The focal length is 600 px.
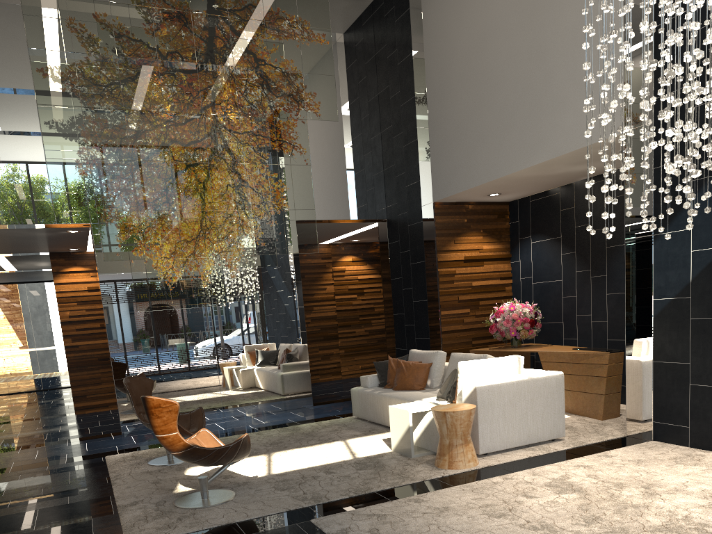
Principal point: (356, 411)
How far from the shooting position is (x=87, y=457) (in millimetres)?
6912

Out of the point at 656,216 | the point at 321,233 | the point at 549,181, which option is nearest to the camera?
the point at 656,216

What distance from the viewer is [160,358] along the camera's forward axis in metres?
8.30

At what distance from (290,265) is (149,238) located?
2287 millimetres

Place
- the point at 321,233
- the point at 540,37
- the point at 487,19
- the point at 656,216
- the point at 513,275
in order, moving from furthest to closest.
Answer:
the point at 321,233 > the point at 513,275 > the point at 487,19 > the point at 540,37 > the point at 656,216

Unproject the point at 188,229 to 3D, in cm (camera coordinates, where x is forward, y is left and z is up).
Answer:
(739, 206, 223)

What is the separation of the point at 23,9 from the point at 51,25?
11.3 inches

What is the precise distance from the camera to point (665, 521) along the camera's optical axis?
144 inches

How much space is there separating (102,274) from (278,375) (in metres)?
2.76

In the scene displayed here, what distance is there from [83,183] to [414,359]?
436 centimetres

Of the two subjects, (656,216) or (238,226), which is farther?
(238,226)

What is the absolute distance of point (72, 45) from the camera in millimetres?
6644

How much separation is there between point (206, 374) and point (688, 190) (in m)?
6.53

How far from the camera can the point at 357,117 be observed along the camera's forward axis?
910 centimetres

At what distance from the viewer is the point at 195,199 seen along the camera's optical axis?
24.2ft

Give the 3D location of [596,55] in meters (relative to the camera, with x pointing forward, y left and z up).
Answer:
(5.54, -2.22, 3.29)

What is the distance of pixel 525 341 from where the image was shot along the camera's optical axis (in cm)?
889

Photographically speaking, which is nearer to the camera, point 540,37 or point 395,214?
point 540,37

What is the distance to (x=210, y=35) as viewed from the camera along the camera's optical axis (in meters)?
7.23

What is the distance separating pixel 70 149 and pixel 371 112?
14.8 ft

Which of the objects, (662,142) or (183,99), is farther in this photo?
(183,99)

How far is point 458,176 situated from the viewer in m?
7.68

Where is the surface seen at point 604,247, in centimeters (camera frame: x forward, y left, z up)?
(735, -305, 201)
